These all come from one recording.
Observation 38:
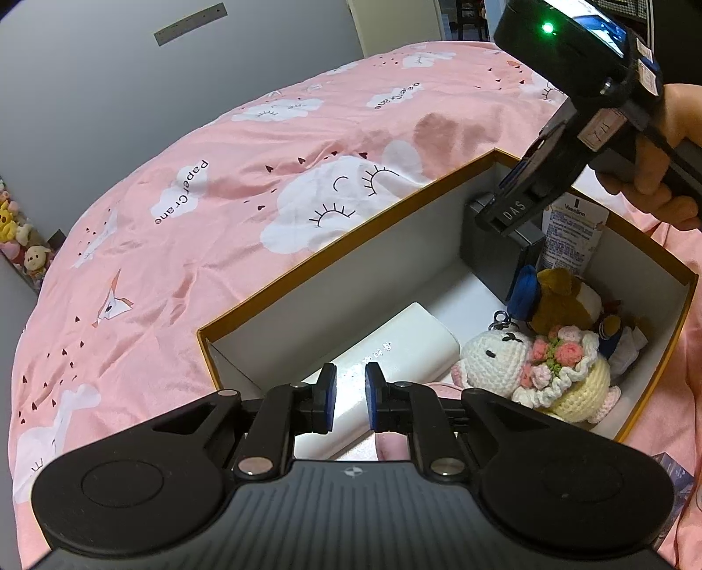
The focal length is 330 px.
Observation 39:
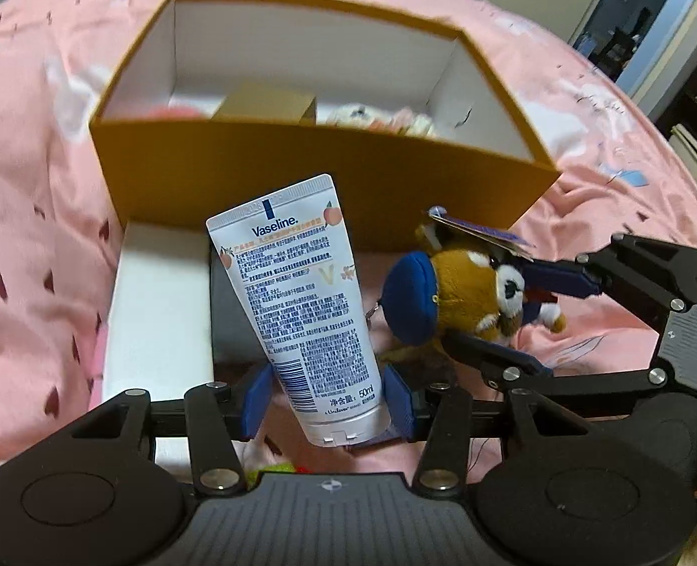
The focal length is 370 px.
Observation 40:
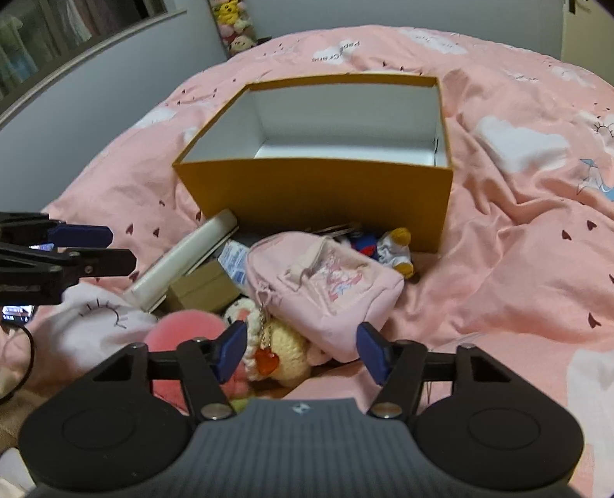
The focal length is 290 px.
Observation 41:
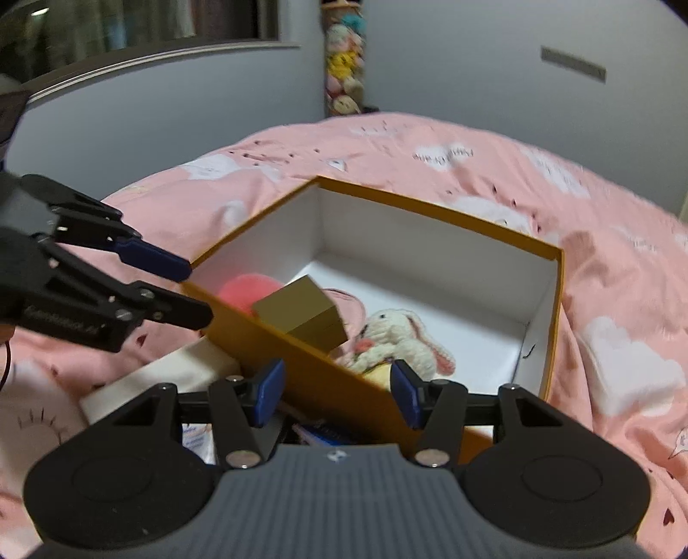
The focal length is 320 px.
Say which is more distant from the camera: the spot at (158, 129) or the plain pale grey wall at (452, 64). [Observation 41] The plain pale grey wall at (452, 64)
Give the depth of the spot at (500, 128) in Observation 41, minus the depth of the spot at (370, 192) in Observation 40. 56 inches
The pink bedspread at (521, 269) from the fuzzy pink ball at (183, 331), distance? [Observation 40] 11 inches
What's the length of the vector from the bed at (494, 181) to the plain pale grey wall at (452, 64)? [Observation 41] 62 inches
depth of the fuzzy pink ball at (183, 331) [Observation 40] 8 inches
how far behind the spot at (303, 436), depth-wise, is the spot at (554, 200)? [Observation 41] 15 inches
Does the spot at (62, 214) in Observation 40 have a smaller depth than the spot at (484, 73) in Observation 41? Yes
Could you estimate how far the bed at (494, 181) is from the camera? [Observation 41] 24 inches
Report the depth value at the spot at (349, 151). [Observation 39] 8 inches
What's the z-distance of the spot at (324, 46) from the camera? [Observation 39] 13 inches
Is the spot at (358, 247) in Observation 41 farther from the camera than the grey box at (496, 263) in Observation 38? Yes
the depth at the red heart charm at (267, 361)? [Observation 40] 8 inches
